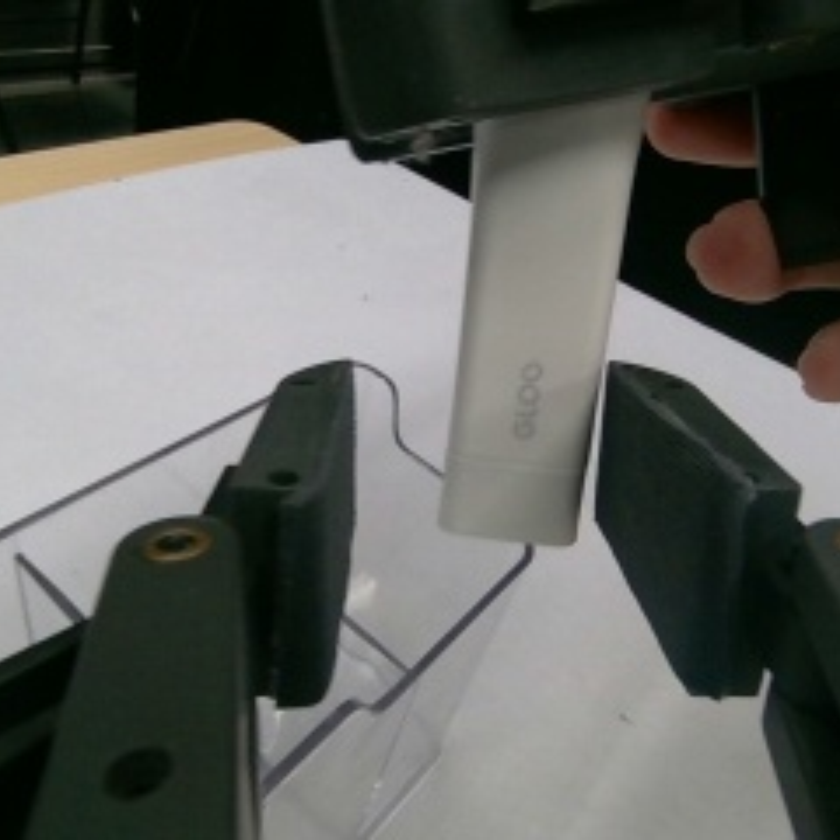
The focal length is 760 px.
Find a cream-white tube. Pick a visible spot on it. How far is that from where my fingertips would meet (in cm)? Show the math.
Where the fingertips would meet: pixel (496, 463), depth ≈ 11.2 cm
Cream-white tube: pixel (554, 155), depth ≈ 10.1 cm
Forward = object depth − fingertip depth = 10.1 − 11.2 = -1.1 cm
Right of the fingertips ≈ 0.7 cm
Down from the fingertips ≈ -4.2 cm
Straight-line distance = √(forward² + right² + down²) = √((-1.1)² + 0.7² + (-4.2)²) = 4.4 cm
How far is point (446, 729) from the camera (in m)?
0.212
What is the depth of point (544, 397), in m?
0.102
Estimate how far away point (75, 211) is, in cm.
39.3
